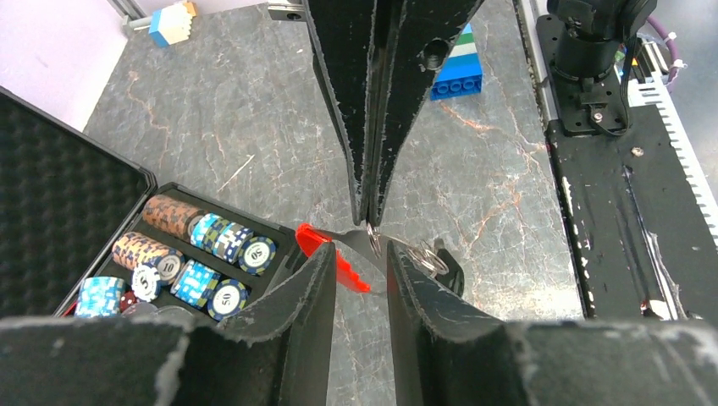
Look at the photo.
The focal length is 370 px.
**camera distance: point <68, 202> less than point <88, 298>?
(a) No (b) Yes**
a

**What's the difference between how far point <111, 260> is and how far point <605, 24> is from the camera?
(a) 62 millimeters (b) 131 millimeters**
a

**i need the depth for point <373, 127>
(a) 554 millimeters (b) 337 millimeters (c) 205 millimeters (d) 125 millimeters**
d

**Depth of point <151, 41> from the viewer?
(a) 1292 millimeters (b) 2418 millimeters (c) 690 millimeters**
c

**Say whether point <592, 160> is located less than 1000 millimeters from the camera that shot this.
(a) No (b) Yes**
b

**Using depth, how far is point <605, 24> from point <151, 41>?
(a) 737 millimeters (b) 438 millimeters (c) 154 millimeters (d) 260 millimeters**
a

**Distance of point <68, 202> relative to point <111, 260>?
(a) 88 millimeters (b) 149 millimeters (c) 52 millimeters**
a

